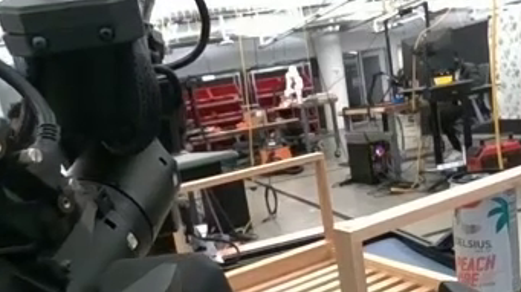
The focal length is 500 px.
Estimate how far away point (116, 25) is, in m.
0.20
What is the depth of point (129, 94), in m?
0.22
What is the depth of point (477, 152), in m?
4.85
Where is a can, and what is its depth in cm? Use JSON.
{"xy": [485, 220], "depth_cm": 43.3}
